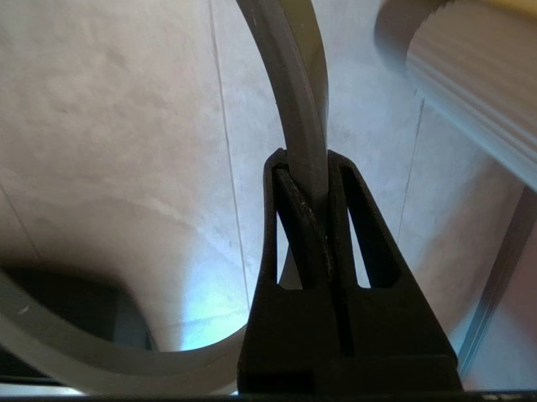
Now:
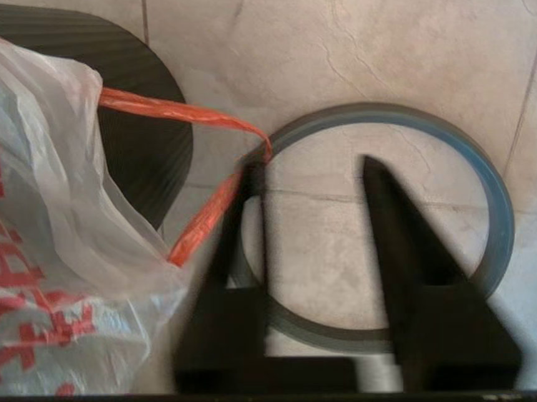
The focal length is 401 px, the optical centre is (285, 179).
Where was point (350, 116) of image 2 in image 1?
out of view
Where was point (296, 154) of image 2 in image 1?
out of view
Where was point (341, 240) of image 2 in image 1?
[93, 23]
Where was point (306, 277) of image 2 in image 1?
[78, 66]
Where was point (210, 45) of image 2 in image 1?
out of view
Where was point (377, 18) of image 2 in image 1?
out of view
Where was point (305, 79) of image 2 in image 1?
out of view
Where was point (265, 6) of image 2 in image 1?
out of view
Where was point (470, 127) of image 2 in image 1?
out of view
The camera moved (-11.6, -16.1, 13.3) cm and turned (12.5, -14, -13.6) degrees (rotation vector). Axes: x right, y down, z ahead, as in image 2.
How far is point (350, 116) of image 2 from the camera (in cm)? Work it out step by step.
Same point in image 1: out of view, so can't triangulate
Depth ≈ 32.1 cm
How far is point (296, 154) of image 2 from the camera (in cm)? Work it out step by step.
Same point in image 1: out of view, so can't triangulate
Depth ≈ 34.8 cm
